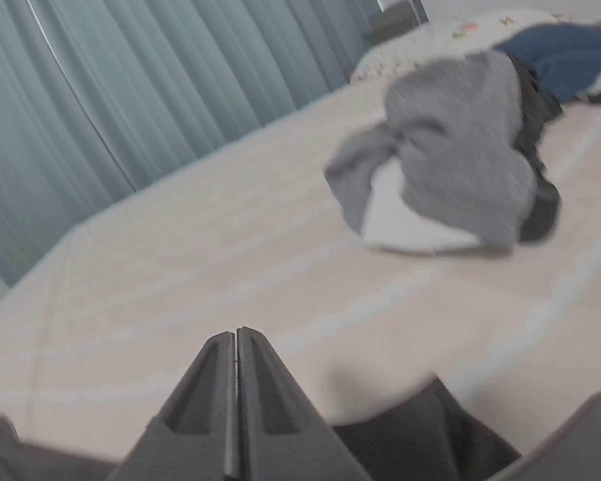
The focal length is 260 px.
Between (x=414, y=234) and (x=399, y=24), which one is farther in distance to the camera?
(x=399, y=24)

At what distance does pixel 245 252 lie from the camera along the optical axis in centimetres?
29.8

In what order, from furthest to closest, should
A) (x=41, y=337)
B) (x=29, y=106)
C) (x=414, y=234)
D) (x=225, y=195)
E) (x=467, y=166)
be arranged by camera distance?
1. (x=29, y=106)
2. (x=225, y=195)
3. (x=41, y=337)
4. (x=414, y=234)
5. (x=467, y=166)

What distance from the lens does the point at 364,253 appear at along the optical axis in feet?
0.754

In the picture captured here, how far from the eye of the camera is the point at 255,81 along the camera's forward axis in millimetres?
1132

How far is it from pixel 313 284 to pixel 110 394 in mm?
204

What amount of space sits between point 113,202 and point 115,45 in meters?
0.867

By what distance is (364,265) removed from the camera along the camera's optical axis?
21.9 centimetres

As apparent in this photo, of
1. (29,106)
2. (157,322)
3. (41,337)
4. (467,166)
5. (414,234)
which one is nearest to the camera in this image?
(467,166)

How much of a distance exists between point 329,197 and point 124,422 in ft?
1.016

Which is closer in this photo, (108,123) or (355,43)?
(108,123)

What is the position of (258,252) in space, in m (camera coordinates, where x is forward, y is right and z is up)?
(0.288, -0.046, -0.013)

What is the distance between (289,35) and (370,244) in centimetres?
130.8

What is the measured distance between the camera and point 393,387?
0.137 meters

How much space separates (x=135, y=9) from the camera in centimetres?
77.9

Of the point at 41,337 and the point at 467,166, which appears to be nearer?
the point at 467,166

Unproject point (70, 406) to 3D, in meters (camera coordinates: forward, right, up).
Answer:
(0.167, -0.201, -0.171)

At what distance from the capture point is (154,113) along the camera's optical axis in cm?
106.4

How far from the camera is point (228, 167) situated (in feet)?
2.187

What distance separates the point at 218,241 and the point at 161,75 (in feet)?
3.797

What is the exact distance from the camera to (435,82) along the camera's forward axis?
199 millimetres

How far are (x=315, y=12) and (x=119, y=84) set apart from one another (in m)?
1.093

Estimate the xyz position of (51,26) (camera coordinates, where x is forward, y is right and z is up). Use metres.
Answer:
(0.646, -1.215, 1.084)
